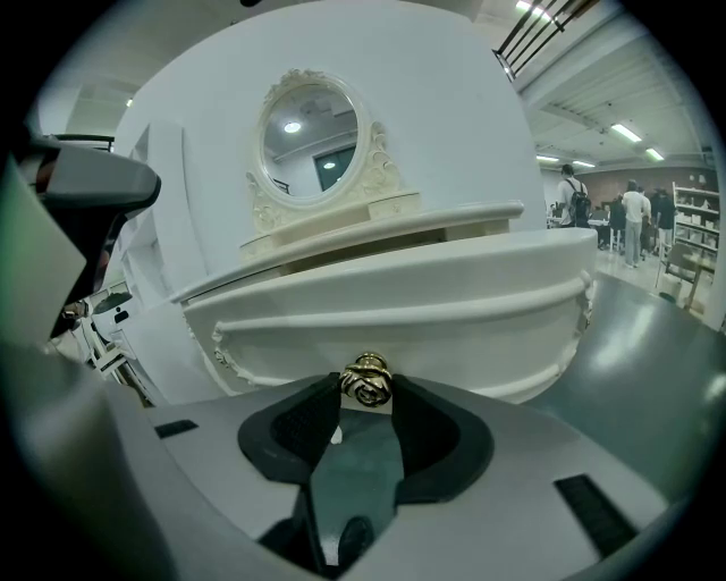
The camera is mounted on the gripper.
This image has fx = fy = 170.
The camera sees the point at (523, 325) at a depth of 8.1cm.
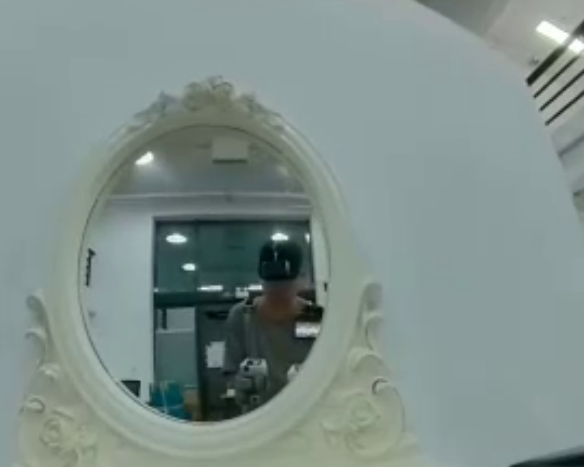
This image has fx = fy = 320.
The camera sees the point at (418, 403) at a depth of 50.4cm.
